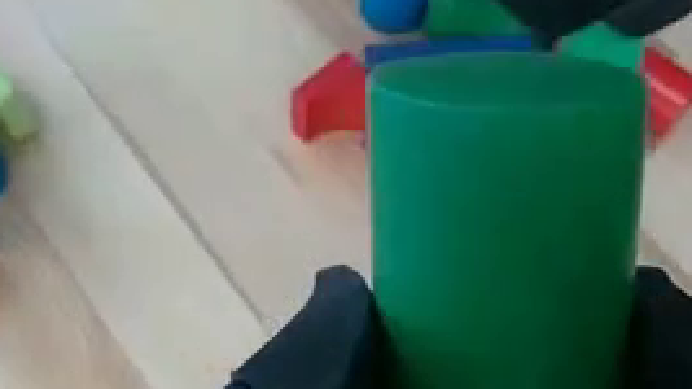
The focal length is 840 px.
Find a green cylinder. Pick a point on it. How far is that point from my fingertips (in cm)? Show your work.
Where the fingertips would meet: at (492, 316), depth ≈ 11.0 cm
Green cylinder: at (501, 130), depth ≈ 7.6 cm
Ahead = object depth - fingertip depth = 7.6 - 11.0 = -3.4 cm
Right of the fingertips ≈ -0.2 cm
Down from the fingertips ≈ -2.2 cm
Straight-line distance = sqrt(ahead^2 + right^2 + down^2) = sqrt((-3.4)^2 + (-0.2)^2 + (-2.2)^2) = 4.1 cm
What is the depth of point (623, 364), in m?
0.10
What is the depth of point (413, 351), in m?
0.09
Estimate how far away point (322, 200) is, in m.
0.33
